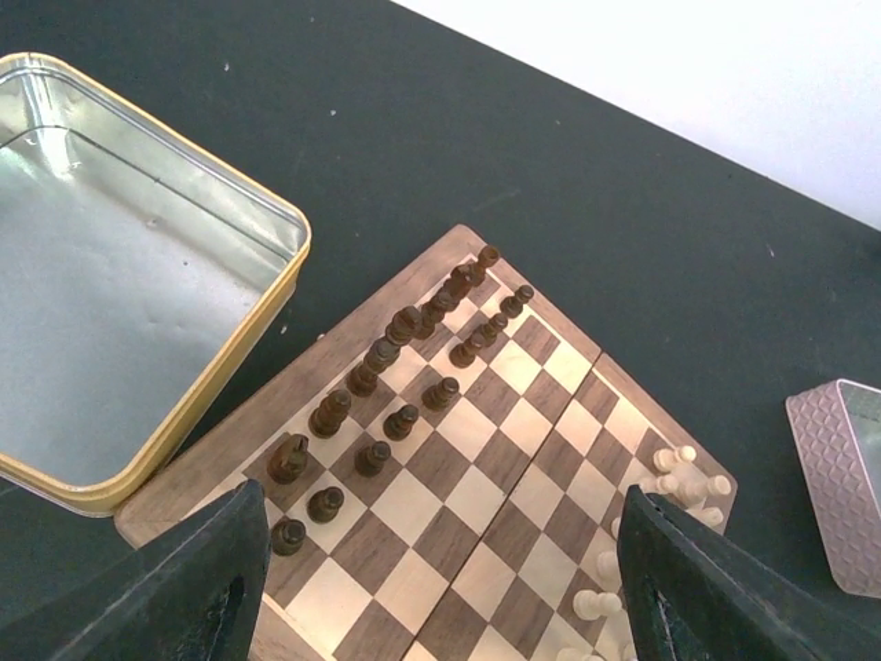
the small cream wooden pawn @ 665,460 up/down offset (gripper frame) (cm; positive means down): 16.7
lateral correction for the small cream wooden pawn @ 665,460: right
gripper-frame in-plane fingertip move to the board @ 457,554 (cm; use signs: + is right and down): [0.6, 16.1]
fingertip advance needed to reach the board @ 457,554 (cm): 13.9
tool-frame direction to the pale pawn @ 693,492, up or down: down
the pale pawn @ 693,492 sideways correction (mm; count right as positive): 168
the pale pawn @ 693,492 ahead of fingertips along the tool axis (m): 0.215
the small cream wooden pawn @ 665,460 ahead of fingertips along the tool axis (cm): 22.7
